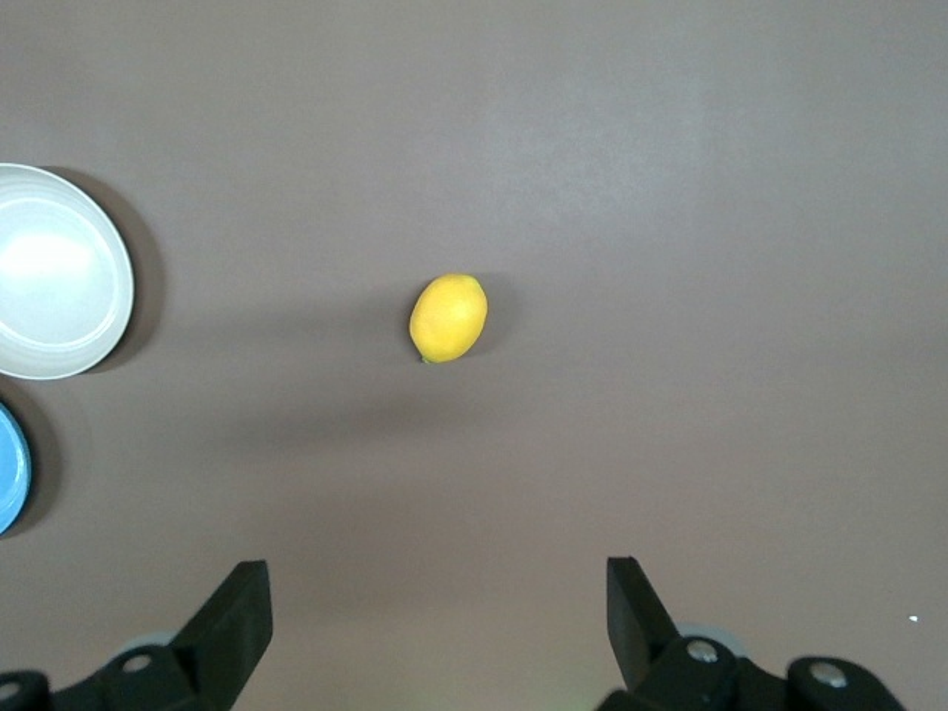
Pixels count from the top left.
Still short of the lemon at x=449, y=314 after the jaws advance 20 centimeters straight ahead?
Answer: Yes.
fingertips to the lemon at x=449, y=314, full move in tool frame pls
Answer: 1.0 centimeters left, then 5.8 centimeters up, then 34.0 centimeters forward.
